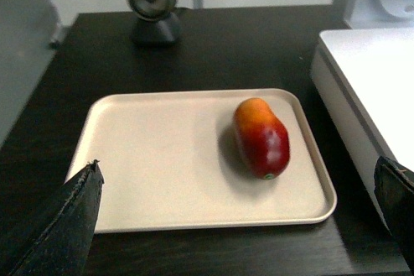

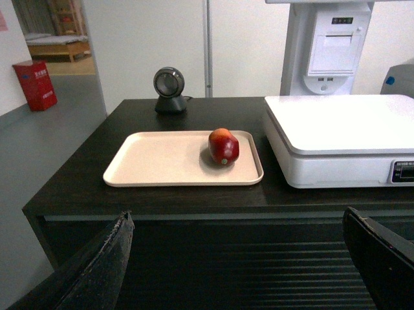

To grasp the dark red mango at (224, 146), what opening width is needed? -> That'd be about 6.1cm.
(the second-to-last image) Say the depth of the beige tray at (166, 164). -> Looks like 41.6cm.
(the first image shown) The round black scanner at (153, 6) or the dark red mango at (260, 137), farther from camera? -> The round black scanner is farther.
